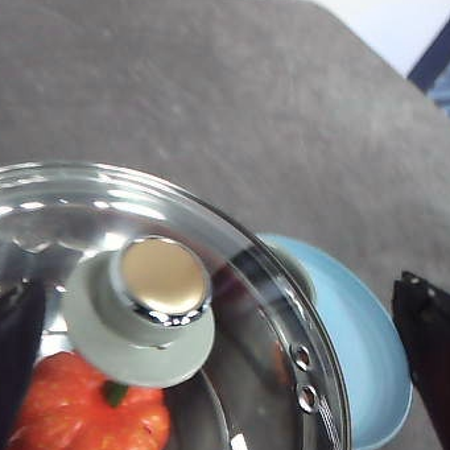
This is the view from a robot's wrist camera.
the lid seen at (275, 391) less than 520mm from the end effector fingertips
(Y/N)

Y

